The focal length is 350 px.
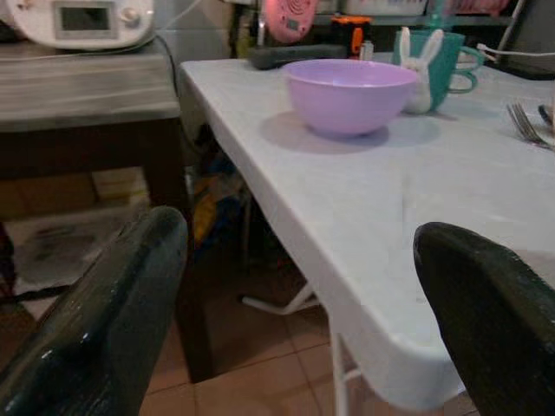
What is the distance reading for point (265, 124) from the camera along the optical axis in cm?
42.9

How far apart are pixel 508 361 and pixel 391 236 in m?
0.18

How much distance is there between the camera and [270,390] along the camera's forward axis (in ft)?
2.89

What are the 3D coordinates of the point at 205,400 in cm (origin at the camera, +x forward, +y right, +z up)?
(85.2, -18.1, -47.3)

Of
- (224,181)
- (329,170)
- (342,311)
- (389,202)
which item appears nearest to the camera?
(342,311)

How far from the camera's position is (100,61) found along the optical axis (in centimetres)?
73.1

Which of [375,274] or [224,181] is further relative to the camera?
[224,181]

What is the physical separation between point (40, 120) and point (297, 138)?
325 mm

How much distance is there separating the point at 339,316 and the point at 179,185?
1.382 feet

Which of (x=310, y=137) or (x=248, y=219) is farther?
(x=248, y=219)

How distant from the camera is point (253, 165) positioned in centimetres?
34.0

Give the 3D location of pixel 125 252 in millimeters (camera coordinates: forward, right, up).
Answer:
(72, -31, -9)

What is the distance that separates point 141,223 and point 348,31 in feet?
2.59

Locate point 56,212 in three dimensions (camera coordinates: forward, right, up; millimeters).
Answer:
(989, -627, -19)

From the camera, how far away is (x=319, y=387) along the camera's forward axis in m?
0.89

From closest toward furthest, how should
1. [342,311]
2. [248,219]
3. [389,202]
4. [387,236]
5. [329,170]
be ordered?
[342,311]
[387,236]
[389,202]
[329,170]
[248,219]

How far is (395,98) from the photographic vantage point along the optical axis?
349mm

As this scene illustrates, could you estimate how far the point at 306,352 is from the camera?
3.200 feet

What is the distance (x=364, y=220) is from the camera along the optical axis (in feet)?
0.85

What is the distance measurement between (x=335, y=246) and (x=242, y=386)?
2.603 feet

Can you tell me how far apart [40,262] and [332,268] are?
90.7 cm

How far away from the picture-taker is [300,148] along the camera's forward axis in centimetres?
37.0

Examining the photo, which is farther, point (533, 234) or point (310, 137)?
point (310, 137)
